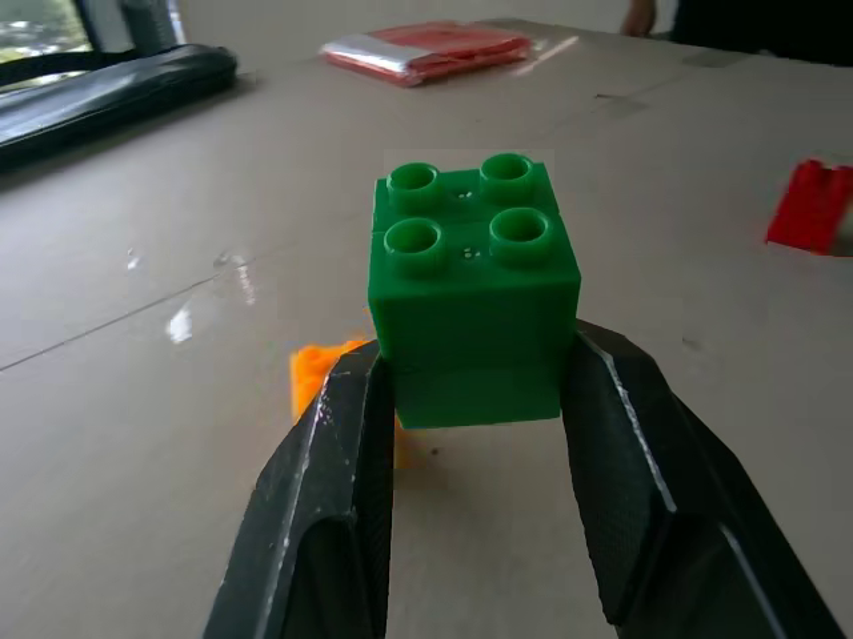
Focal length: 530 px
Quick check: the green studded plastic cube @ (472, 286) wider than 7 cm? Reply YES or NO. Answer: NO
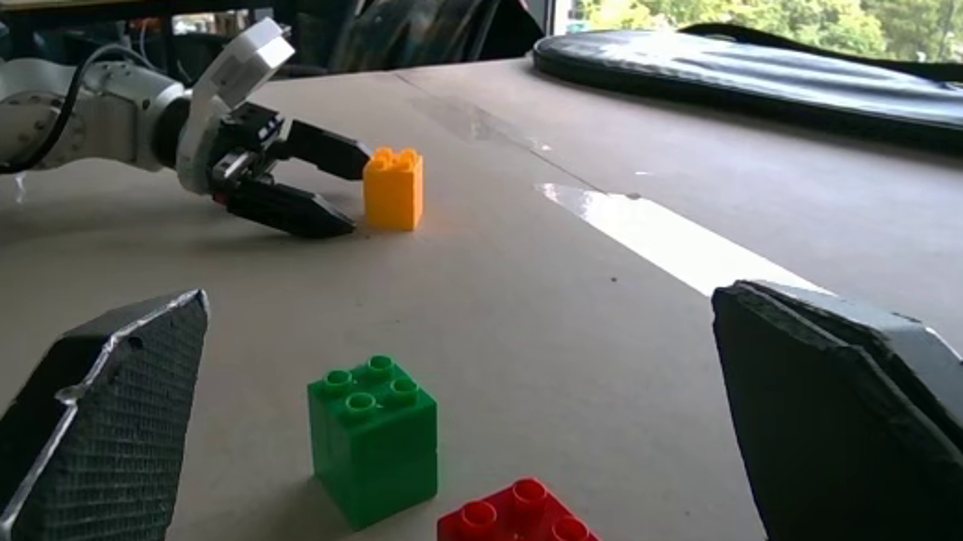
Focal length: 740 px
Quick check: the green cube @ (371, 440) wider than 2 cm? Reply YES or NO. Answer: YES
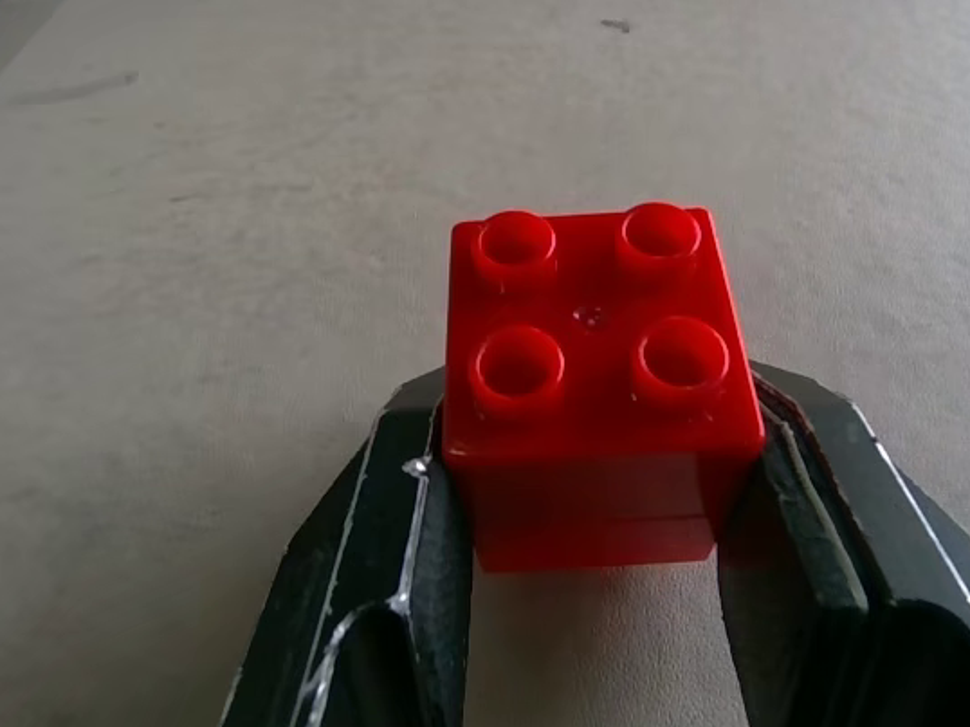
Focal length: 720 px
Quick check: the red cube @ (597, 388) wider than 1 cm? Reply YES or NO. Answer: YES
